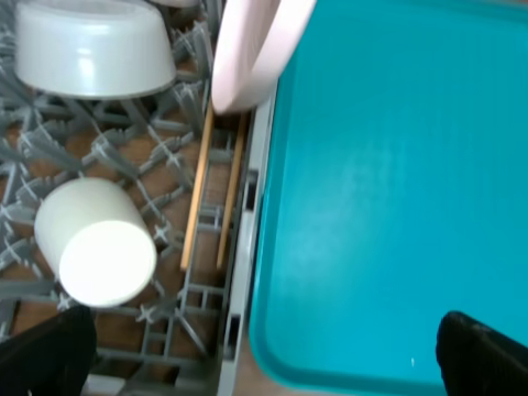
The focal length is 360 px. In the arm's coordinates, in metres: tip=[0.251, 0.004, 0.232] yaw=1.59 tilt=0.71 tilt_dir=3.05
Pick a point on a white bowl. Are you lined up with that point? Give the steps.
White bowl: at (92, 51)
Going straight down, the gripper lands at: (247, 304)
Gap right in the image ≈ -0.105 m
Gap up in the image ≈ 0.160 m
Image right, in the arm's axes = (cos(yaw), sin(yaw)) = (cos(1.59), sin(1.59)) = (-0.019, 1.000)
Image up, in the arm's axes = (-sin(yaw), cos(yaw)) = (-1.000, -0.019)
Move = gap right * image right + gap up * image up = -0.105 * (-0.019, 1.000) + 0.160 * (-1.000, -0.019) = (-0.158, -0.108) m
New position = tip + move = (0.251, 0.004) + (-0.158, -0.108) = (0.093, -0.104) m
Distance to move = sqrt((-0.158)^2 + (-0.108)^2) = 0.191 m
Lined up (within 0.02 m)? 0.191 >= 0.02, so no
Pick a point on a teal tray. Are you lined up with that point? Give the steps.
Teal tray: at (417, 220)
Going straight down, the gripper lands at: (247, 304)
Gap right in the image ≈ 0.167 m
Gap up in the image ≈ 0.076 m
Image right, in the arm's axes = (cos(yaw), sin(yaw)) = (cos(1.59), sin(1.59)) = (-0.019, 1.000)
Image up, in the arm's axes = (-sin(yaw), cos(yaw)) = (-1.000, -0.019)
Move = gap right * image right + gap up * image up = 0.167 * (-0.019, 1.000) + 0.076 * (-1.000, -0.019) = (-0.079, 0.166) m
New position = tip + move = (0.251, 0.004) + (-0.079, 0.166) = (0.172, 0.170) m
Distance to move = sqrt((-0.079)^2 + 0.166^2) = 0.184 m
Lined up (within 0.02 m)? 0.184 >= 0.02, so no
